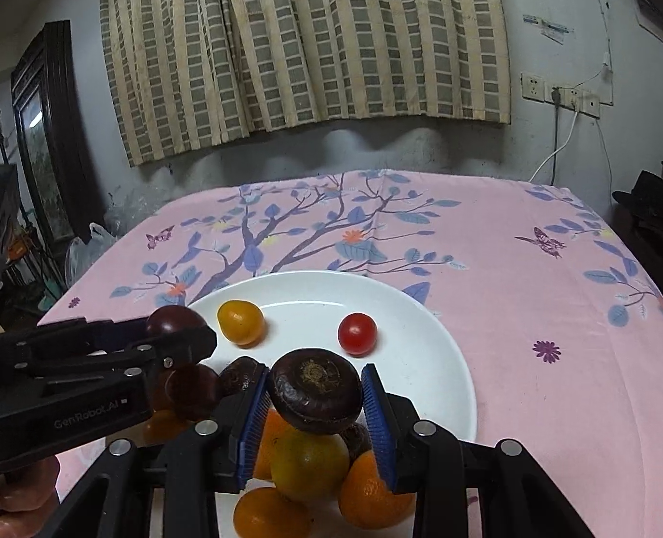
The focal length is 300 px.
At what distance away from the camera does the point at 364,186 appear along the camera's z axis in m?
0.491

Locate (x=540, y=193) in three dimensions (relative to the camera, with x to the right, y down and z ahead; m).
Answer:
(0.382, -0.148, 0.433)

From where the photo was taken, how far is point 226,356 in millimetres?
231

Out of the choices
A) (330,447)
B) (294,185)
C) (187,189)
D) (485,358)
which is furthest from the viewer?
(187,189)

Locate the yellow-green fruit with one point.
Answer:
(310, 461)

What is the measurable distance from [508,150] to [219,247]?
3.085 feet

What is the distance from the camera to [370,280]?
0.252 m

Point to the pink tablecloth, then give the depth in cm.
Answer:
(532, 307), 23.7 cm

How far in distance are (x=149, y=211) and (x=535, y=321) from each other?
4.006 ft

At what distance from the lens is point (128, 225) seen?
0.973m

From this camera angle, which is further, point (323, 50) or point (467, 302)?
point (323, 50)

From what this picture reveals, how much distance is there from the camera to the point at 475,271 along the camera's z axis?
29.4cm

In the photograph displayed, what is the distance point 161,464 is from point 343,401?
0.219 feet

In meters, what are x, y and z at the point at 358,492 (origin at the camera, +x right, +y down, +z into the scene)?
(0.014, 0.099, 0.105)

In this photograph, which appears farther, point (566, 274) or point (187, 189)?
point (187, 189)

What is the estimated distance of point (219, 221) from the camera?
472 mm

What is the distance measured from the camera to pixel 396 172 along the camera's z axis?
20.67 inches

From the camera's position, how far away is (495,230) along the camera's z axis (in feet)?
1.166

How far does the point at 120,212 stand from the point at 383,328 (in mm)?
1332
